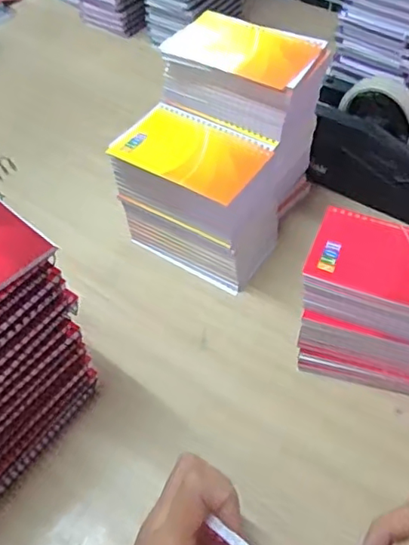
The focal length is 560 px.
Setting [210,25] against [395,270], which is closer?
[395,270]

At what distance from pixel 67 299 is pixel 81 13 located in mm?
692

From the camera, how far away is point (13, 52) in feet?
2.811

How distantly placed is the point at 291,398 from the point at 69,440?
0.184 metres

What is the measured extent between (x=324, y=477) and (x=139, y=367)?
17.3 cm

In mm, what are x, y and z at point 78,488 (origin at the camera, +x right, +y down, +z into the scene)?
(-95, 163, 437)

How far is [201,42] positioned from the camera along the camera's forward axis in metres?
0.515

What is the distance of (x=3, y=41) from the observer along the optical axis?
87.4cm

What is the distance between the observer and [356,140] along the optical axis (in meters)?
0.567

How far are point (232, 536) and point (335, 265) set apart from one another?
7.97 inches

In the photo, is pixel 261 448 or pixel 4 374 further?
pixel 261 448

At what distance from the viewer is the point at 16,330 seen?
14.32 inches

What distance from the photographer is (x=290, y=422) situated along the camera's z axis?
18.45 inches

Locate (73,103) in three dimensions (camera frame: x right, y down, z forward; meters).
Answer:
(-0.200, -0.259, 0.847)

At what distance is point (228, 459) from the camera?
45.1 centimetres

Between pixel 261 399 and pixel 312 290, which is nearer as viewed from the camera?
pixel 312 290

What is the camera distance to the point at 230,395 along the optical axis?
47.8cm

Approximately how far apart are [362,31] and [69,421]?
0.493 m

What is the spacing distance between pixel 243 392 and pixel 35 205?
31.6cm

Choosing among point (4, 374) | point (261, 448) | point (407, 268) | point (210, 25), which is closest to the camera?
point (4, 374)

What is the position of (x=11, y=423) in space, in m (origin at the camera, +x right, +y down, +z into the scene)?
(-0.135, 0.106, 0.404)

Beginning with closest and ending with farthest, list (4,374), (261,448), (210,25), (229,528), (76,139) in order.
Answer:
(229,528) < (4,374) < (261,448) < (210,25) < (76,139)

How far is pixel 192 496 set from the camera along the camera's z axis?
12.82 inches
